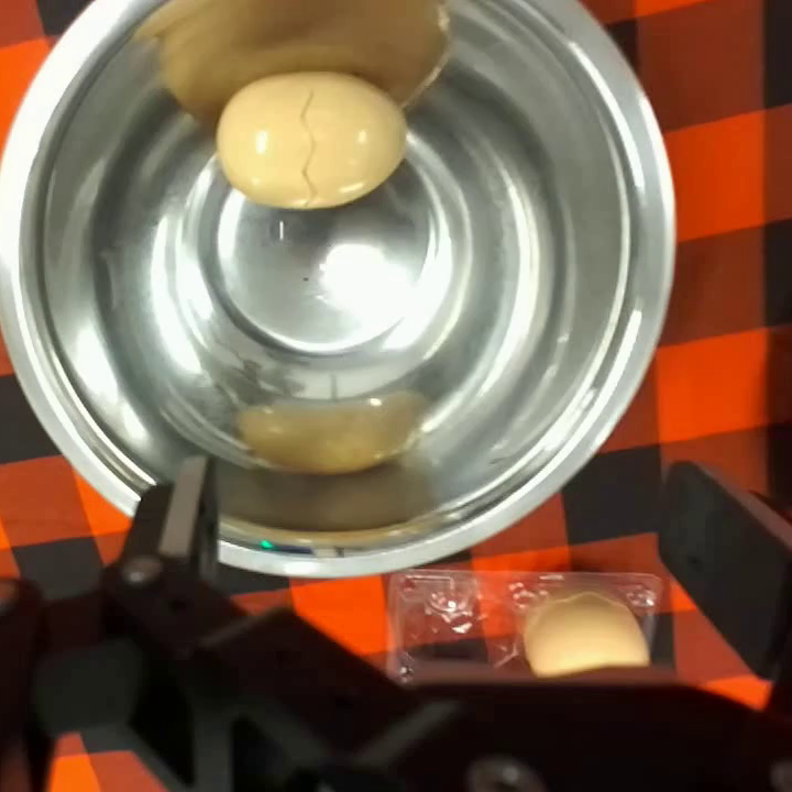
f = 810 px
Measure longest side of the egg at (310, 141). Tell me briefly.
close to 6.4 centimetres
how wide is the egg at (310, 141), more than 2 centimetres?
yes
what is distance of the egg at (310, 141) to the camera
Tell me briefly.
26.1 centimetres from the camera.
